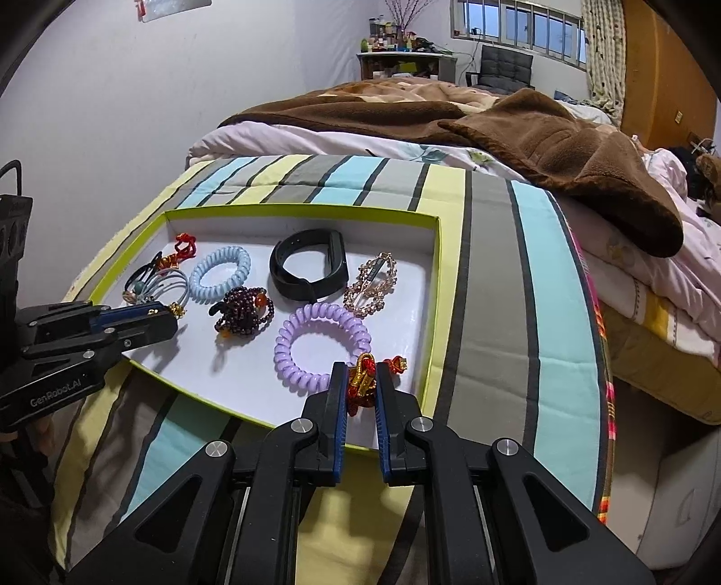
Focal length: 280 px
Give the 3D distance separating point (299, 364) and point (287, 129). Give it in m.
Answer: 0.590
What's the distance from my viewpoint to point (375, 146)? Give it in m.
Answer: 0.443
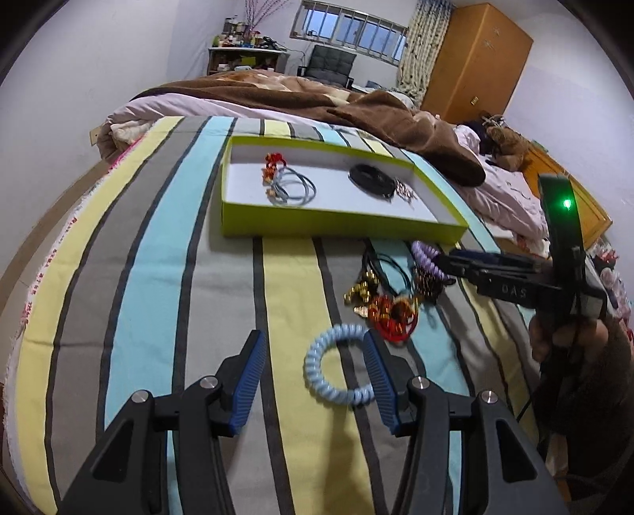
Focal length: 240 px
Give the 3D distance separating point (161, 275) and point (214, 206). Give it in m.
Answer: 0.087
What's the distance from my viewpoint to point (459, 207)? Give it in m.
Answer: 0.355
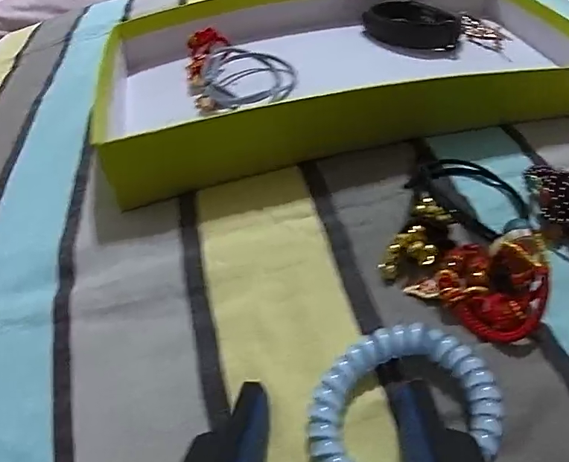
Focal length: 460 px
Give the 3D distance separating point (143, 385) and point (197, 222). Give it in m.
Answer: 0.067
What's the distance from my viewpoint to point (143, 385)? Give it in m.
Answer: 0.130
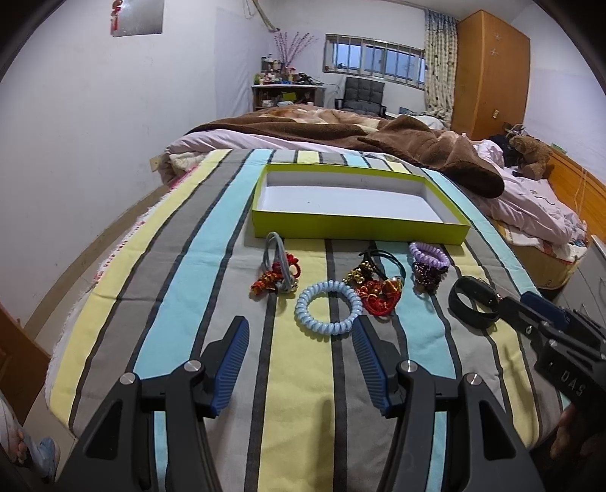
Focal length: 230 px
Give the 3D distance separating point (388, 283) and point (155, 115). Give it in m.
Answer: 1.575
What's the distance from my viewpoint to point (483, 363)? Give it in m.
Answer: 0.139
